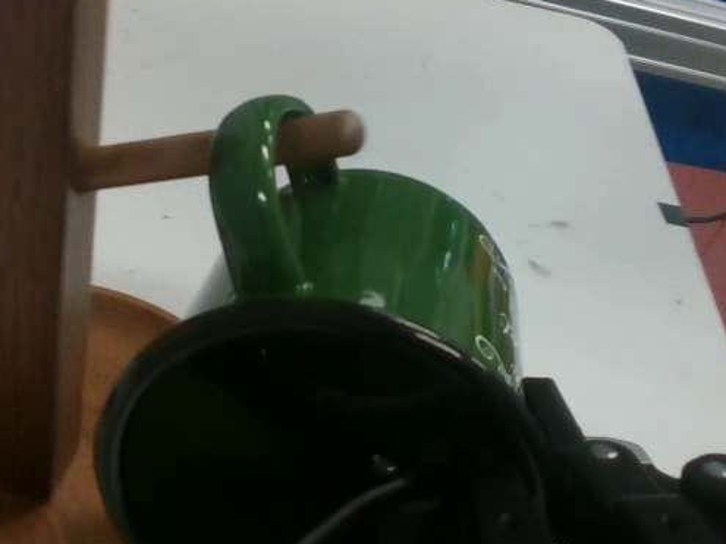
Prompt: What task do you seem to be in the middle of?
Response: I seem to be hanging a mug on a wooden rack or taking it off.

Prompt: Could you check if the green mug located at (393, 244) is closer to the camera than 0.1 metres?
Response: no

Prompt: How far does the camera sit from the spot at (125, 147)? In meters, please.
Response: roughly 0.187 metres

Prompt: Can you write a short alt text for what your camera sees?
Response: A shiny green mug with its handle looped over a wooden peg, above a white table.

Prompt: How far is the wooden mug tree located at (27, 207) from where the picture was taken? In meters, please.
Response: roughly 0.185 metres

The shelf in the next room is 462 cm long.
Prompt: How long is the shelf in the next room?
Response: The shelf in the next room is 462 cm long.

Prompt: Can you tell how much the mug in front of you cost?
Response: No, I can't tell the mug's price from this photo.

